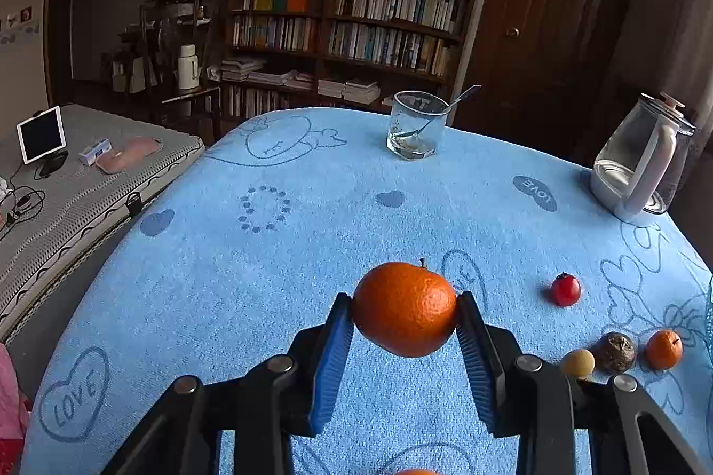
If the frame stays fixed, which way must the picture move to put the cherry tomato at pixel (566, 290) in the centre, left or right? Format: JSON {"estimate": "left"}
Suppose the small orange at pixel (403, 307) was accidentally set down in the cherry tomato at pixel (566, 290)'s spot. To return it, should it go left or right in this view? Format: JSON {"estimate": "left"}
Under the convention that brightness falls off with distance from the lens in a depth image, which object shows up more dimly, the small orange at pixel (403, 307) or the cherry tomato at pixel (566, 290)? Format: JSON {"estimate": "the cherry tomato"}
